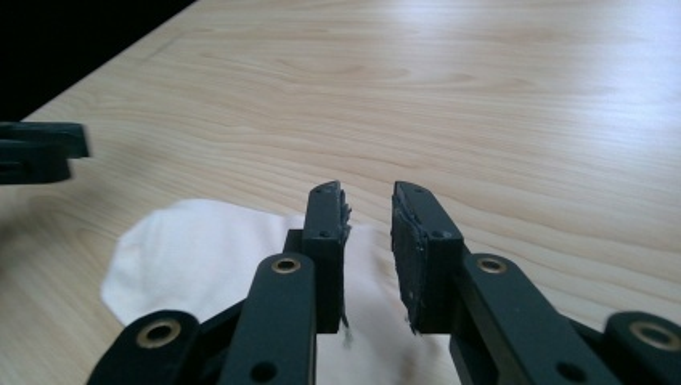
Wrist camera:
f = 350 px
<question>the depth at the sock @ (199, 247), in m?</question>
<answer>0.209 m</answer>
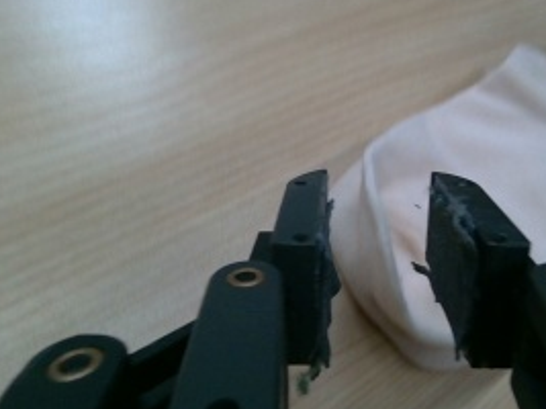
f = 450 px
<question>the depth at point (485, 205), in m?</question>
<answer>0.082 m</answer>
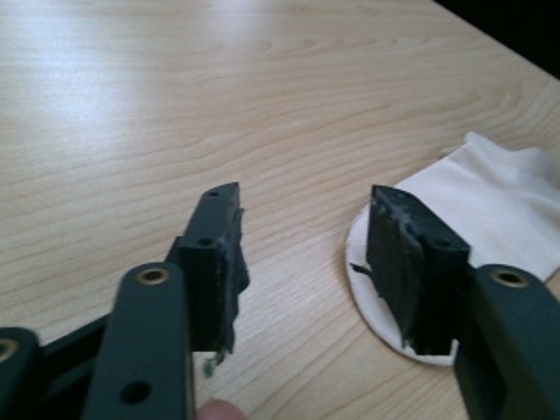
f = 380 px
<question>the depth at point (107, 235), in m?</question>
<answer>0.142 m</answer>
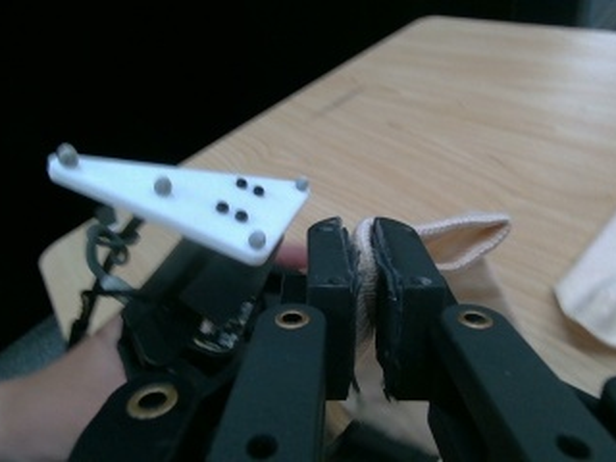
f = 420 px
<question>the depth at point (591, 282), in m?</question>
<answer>0.234 m</answer>
